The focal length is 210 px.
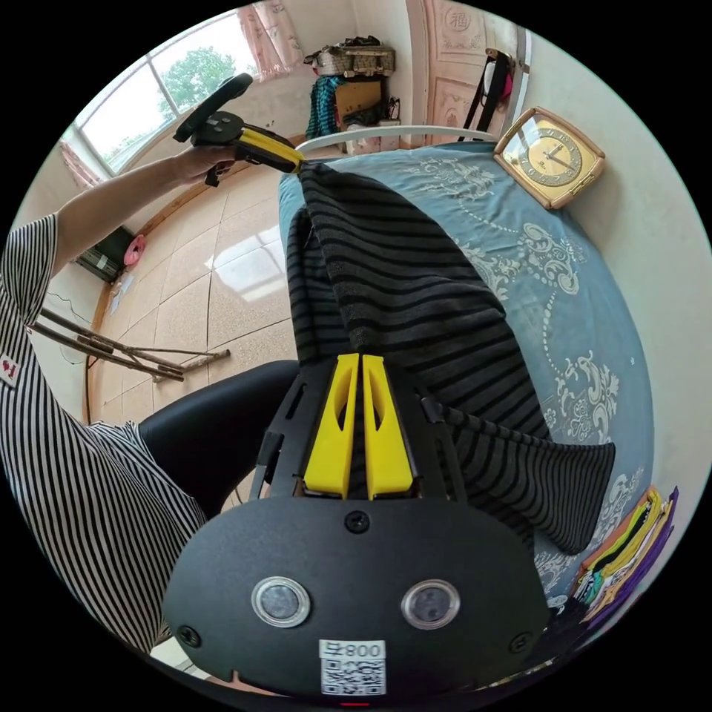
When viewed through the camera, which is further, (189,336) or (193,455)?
(189,336)

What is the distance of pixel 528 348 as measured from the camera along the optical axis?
0.861ft

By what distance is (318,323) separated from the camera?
280 millimetres

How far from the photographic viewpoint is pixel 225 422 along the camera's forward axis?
23.0cm

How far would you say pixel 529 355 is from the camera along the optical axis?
0.26 m

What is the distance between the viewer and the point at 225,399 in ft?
0.79

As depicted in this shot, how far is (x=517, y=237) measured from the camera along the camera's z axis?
0.31 metres

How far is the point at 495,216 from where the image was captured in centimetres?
32.8

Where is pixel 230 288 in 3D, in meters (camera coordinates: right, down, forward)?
(-0.629, -0.362, 0.877)

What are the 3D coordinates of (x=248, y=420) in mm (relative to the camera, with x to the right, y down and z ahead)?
(-142, 75, 242)

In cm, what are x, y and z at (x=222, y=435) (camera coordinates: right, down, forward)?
(-17.5, 9.4, 22.6)

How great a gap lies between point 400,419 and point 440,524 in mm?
42

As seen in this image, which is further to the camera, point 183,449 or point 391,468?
point 183,449

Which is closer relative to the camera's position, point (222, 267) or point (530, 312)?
point (530, 312)

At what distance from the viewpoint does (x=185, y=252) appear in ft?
3.46

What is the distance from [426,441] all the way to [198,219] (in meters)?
2.12

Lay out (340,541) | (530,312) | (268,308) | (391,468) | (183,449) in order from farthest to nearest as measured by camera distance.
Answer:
(268,308) > (530,312) > (183,449) > (391,468) > (340,541)

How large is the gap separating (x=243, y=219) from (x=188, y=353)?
0.90 m

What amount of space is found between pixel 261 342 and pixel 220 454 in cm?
62.1

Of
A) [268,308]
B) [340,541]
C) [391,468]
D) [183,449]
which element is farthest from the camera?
[268,308]

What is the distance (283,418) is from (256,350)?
2.590ft

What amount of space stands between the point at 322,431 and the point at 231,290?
106.8 cm

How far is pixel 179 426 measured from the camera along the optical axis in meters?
0.21
